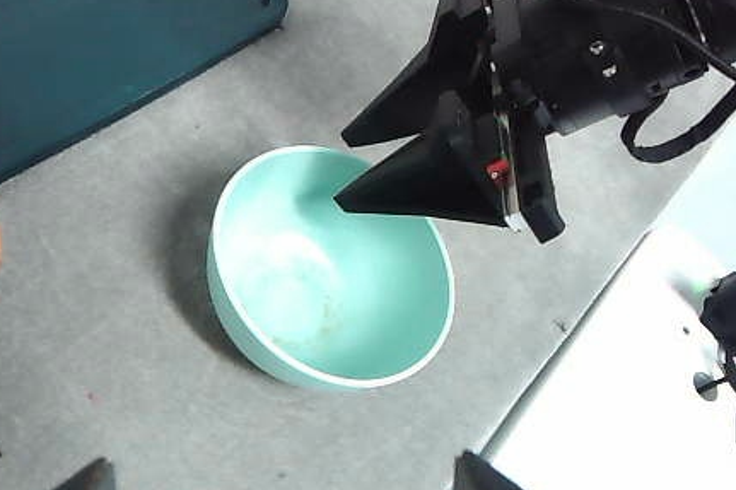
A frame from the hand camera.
Taken left-right from the claw, the bowl seen at (330, 282) is located 0.8 inches to the right.
Along where the gripper points, the separation between its tips and the bowl seen at (330, 282) is 10.9 inches.
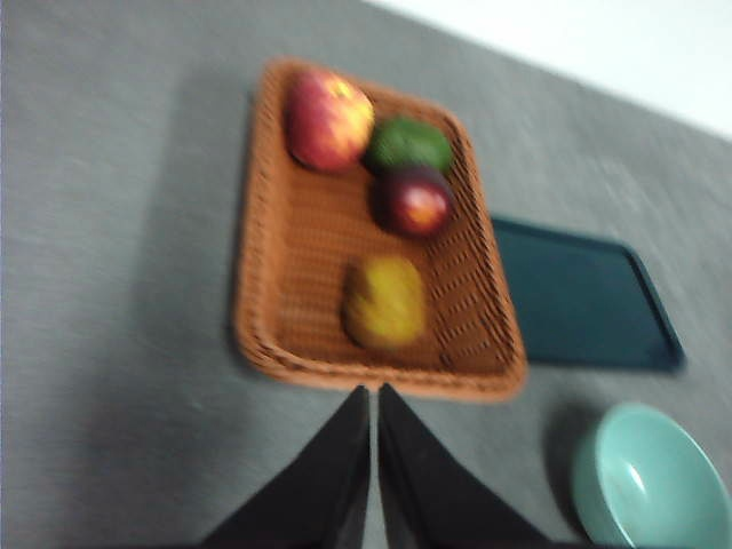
Taken left-right from the claw, the green fruit seen at (408, 144) is located 1.1 inches to the right.
Along where the gripper points, the separation between its tips and the yellow-brown fruit seen at (386, 300) is 8.3 inches.
